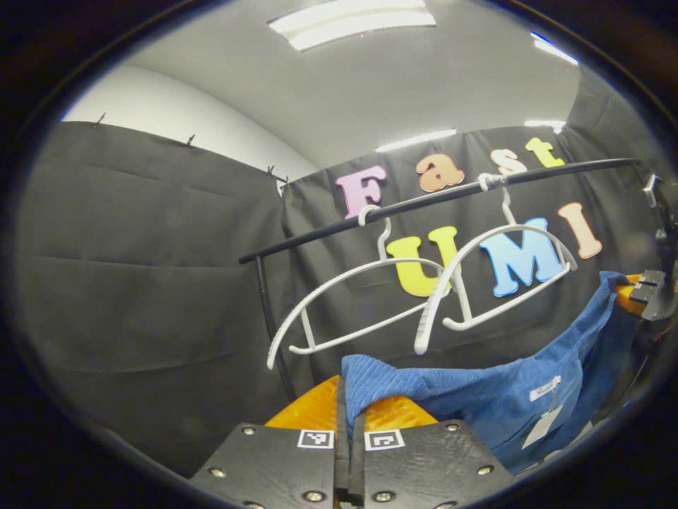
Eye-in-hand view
> Measured from the camera, is the point at (328, 318) farther than the black rail near (435, 198)? Write 1 for yes and 0 for no.
1
> Tell me if the point at (278, 287) is farther away than the point at (400, 327). Write 1 for yes and 0 for no.
1
> Checking: how far is the black rail near (435, 198) from the point at (159, 235), in millimeters?
904mm.
> What's farther from the viewpoint: the point at (307, 149) or the point at (159, 235)?
The point at (307, 149).
> What distance separates the point at (357, 141) from the camera, in millimeters?
2503mm.
